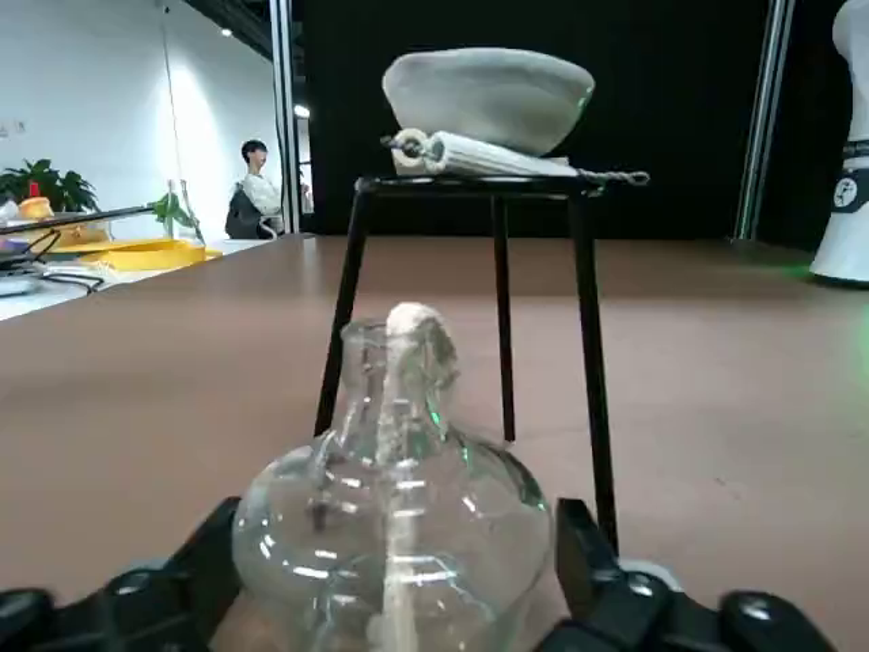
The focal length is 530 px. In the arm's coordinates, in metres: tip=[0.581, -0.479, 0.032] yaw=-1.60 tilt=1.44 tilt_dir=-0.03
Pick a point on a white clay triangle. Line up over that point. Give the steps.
White clay triangle: at (475, 155)
Where the gripper would land: (412, 598)
Offset right in the picture ≈ 0.020 m
Offset up in the picture ≈ 0.011 m
Picture right, in the arm's axes = (cos(yaw), sin(yaw)) = (cos(-1.60), sin(-1.60)) = (-0.029, -1.000)
Picture up, in the arm's axes = (-sin(yaw), cos(yaw)) = (1.000, -0.029)
Move = offset right × picture right + offset up × picture up = 0.020 × (-0.029, -1.000) + 0.011 × (1.000, -0.029) = (0.010, -0.020) m
Target = tip + move = (0.581, -0.479) + (0.010, -0.020) = (0.591, -0.499) m
Length of the move = √(0.010² + (-0.020)²) = 0.022 m
Already lined up (within 0.02 m)? 0.022 ≥ 0.02, so no
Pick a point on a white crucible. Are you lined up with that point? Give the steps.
White crucible: at (488, 95)
Where the gripper would land: (412, 598)
Offset right in the picture ≈ 0.024 m
Offset up in the picture ≈ 0.016 m
Picture right, in the arm's axes = (cos(yaw), sin(yaw)) = (cos(-1.60), sin(-1.60)) = (-0.029, -1.000)
Picture up, in the arm's axes = (-sin(yaw), cos(yaw)) = (1.000, -0.029)
Move = offset right × picture right + offset up × picture up = 0.024 × (-0.029, -1.000) + 0.016 × (1.000, -0.029) = (0.015, -0.024) m
Target = tip + move = (0.581, -0.479) + (0.015, -0.024) = (0.596, -0.503) m
Length of the move = √(0.015² + (-0.024)²) = 0.028 m
Lined up (within 0.02 m)? 0.028 ≥ 0.02, so no
